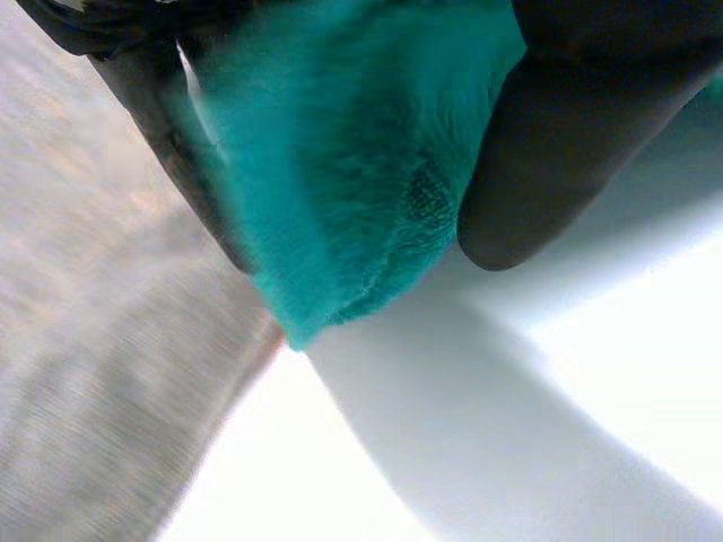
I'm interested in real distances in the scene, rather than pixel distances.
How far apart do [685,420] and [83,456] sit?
0.904ft

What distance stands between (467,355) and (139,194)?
486mm

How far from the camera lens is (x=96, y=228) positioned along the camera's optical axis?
52.8 centimetres

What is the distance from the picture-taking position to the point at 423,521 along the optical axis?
0.164m

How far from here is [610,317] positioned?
0.172 m

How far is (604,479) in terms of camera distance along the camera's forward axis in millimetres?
140

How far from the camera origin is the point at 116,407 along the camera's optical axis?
9.78 inches

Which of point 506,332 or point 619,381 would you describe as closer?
point 619,381

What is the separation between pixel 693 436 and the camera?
134mm

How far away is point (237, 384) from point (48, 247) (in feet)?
1.291

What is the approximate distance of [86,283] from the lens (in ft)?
1.086

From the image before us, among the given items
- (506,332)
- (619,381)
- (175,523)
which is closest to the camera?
(619,381)

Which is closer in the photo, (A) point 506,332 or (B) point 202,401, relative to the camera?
(A) point 506,332

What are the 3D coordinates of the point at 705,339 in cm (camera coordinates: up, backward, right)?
(-2.2, -14.8, 11.6)

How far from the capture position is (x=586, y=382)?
0.532ft

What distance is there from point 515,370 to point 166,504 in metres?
0.196

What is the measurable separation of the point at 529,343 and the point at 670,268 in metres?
0.061

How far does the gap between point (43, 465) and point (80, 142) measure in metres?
0.387

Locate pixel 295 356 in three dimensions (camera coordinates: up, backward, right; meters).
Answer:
(-0.048, -0.263, -0.040)

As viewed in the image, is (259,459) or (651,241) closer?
(651,241)

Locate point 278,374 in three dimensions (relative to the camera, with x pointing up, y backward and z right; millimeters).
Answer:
(-59, -262, -50)

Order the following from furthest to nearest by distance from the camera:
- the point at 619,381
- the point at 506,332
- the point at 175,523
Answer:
the point at 175,523 > the point at 506,332 > the point at 619,381

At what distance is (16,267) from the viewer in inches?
19.79
